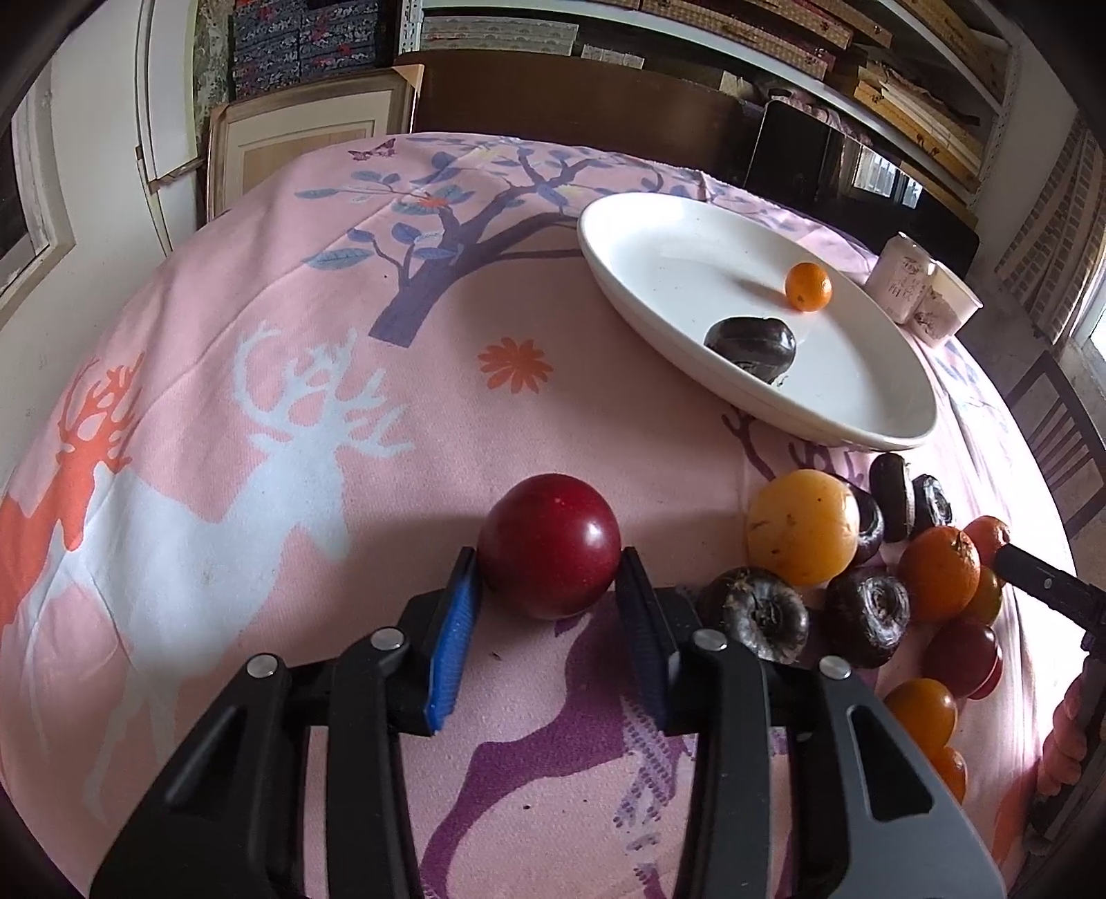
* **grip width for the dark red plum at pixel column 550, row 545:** 1.5 inches
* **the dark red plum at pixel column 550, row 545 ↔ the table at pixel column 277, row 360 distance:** 5.9 inches
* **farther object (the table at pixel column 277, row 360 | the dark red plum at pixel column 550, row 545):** the table
